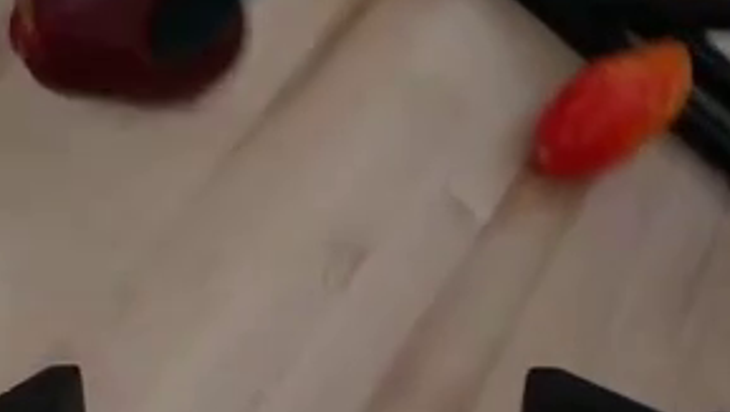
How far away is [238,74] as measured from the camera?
1.507 ft

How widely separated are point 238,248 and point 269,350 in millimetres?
54

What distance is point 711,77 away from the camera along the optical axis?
63.0 cm

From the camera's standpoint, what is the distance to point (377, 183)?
47.2 cm

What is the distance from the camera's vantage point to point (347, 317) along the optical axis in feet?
1.404

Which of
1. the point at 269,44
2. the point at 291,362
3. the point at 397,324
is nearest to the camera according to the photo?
the point at 291,362

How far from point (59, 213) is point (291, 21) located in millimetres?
190

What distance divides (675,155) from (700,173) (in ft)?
0.071

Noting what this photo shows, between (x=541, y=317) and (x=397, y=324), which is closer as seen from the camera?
(x=397, y=324)

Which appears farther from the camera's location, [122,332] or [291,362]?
[291,362]

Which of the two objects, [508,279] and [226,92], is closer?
[226,92]

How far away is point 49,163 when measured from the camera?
0.387 m

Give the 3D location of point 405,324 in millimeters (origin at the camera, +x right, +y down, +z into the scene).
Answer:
(20, 64, 442)

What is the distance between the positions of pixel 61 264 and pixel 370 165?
0.606 ft

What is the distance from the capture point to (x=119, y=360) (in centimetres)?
36.3

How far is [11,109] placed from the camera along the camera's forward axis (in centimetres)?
38.9

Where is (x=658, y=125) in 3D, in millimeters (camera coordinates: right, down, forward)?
(171, -47, 524)

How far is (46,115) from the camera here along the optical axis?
39.7 cm

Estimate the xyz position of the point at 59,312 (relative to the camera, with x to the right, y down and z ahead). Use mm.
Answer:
(-141, 48, 359)

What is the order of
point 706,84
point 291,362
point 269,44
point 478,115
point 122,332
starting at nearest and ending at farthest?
point 122,332, point 291,362, point 269,44, point 478,115, point 706,84

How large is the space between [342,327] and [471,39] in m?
0.227

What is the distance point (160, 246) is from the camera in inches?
15.59

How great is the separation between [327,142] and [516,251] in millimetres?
129
